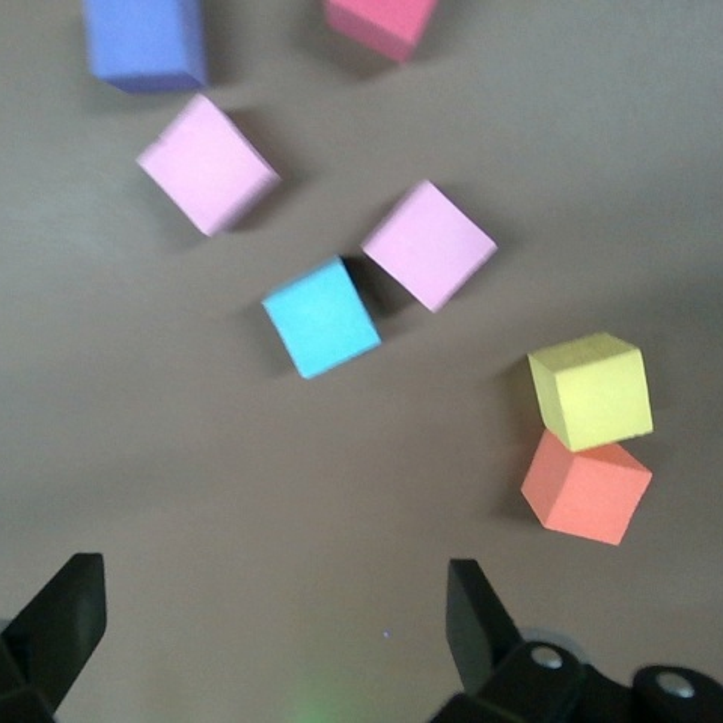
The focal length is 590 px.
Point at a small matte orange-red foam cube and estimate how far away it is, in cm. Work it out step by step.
Location: (585, 493)
Endpoints: (566, 532), (601, 446)
Apparent span = √((601 - 566)² + (532 - 446)²) = 93 px
Physical span ≈ 6.9 cm
Depth = focal length · physical span / apparent span = 590 · 6.9 / 93 = 43.8 cm
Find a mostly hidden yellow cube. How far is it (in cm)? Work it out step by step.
Location: (591, 380)
Endpoints: (540, 404), (645, 378)
Apparent span = √((645 - 540)² + (404 - 378)²) = 108 px
Physical span ≈ 7.4 cm
Depth = focal length · physical span / apparent span = 590 · 7.4 / 108 = 40.4 cm
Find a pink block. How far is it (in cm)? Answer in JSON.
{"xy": [387, 26], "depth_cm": 34.7}
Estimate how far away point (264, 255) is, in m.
0.443
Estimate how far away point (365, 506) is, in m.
0.497
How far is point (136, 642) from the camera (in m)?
0.543
